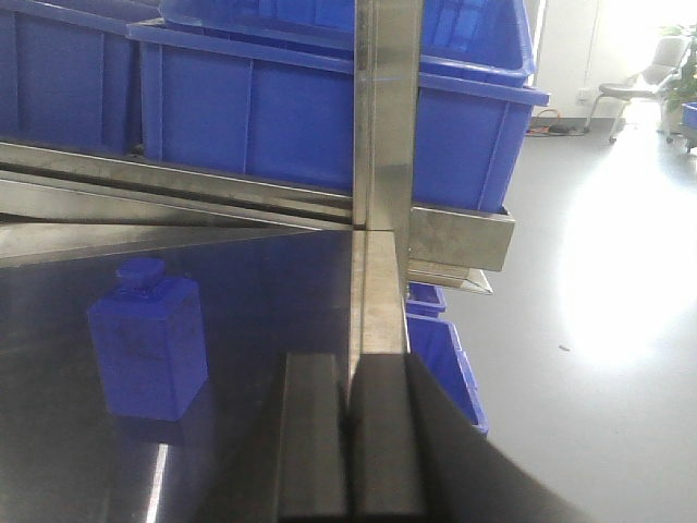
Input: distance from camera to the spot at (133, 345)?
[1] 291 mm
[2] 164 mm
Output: 1
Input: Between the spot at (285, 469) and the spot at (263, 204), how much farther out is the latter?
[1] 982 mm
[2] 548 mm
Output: 2
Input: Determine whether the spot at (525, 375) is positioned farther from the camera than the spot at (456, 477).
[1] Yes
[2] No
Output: 1
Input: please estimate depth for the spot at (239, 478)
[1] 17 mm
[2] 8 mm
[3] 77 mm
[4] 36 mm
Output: 3
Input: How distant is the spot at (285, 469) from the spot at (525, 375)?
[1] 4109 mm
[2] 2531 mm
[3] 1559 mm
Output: 3
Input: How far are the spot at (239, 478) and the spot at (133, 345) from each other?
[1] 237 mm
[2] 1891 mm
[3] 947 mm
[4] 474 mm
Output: 1
